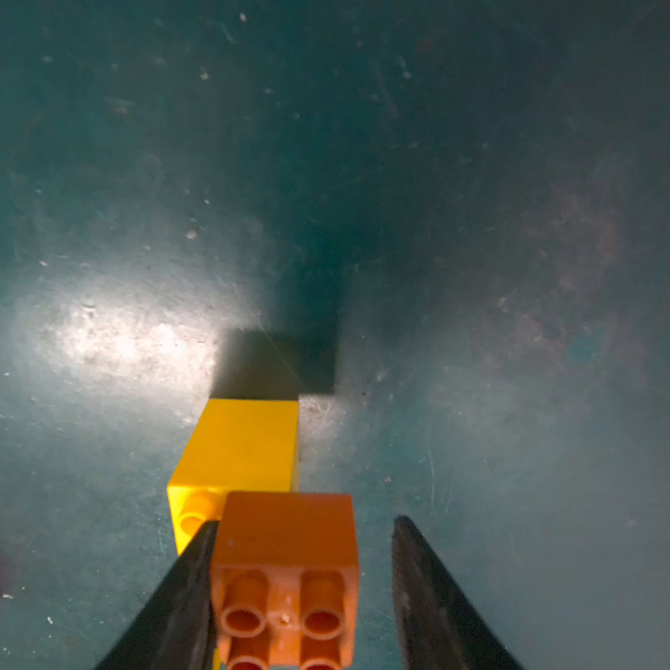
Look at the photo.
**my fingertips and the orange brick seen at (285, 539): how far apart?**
22 millimetres.

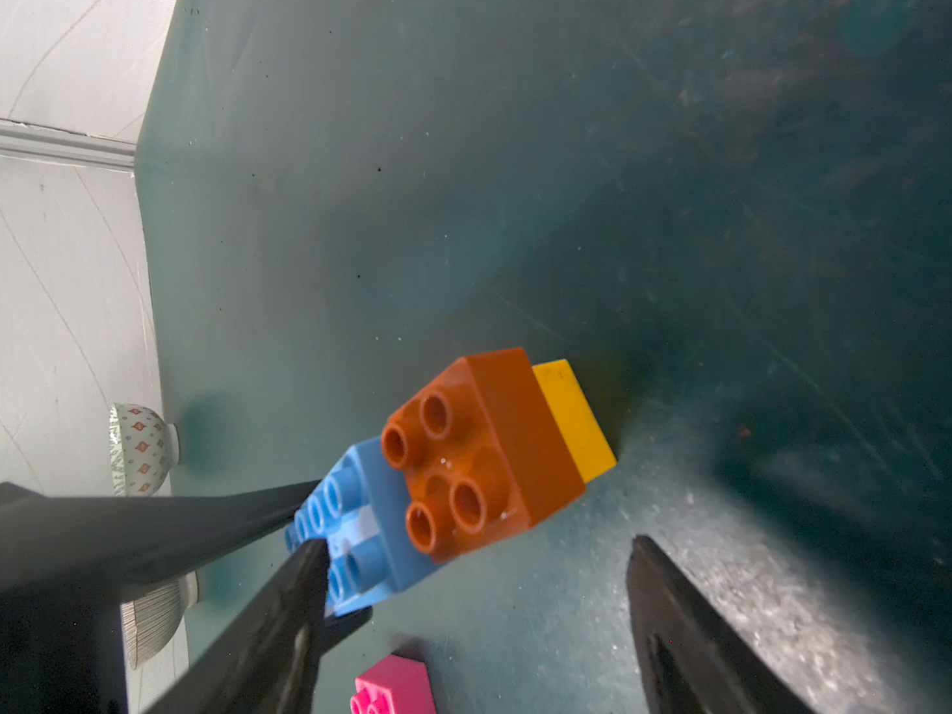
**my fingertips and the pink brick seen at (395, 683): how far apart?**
130 millimetres.

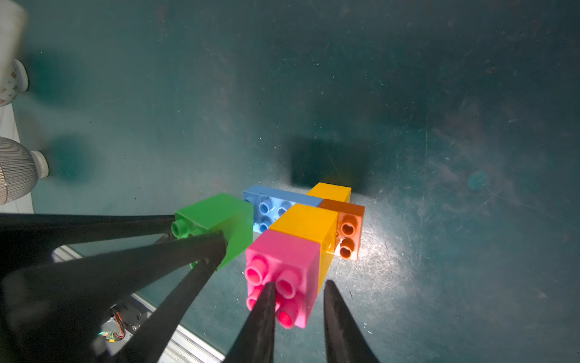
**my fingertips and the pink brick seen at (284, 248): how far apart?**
21 millimetres.

